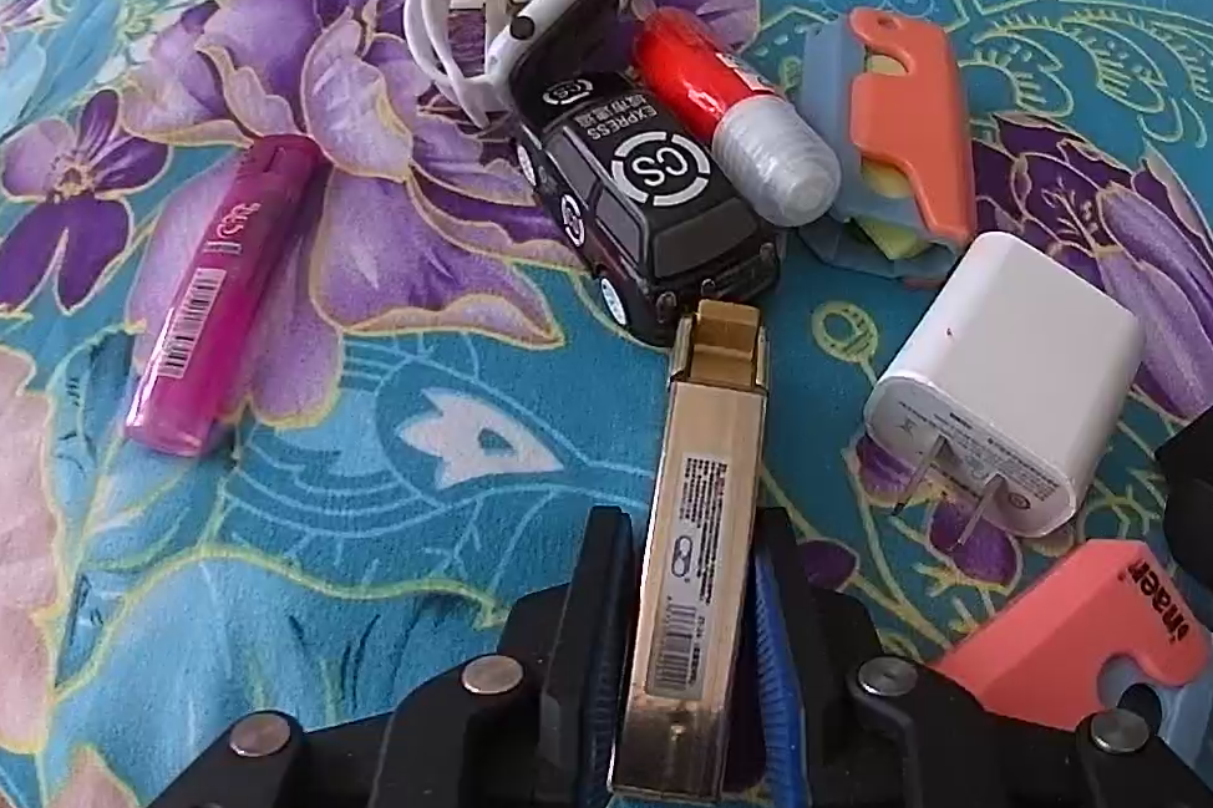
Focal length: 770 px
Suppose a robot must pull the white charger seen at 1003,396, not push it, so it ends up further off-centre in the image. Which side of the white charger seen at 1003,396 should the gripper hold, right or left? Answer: right
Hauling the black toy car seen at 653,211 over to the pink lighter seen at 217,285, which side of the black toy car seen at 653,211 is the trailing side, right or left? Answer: right
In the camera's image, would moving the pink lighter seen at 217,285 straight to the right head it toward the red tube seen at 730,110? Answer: yes
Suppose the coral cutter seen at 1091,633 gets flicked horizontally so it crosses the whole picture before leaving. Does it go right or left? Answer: left
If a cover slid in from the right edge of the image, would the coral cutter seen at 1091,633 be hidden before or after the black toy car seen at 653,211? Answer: before
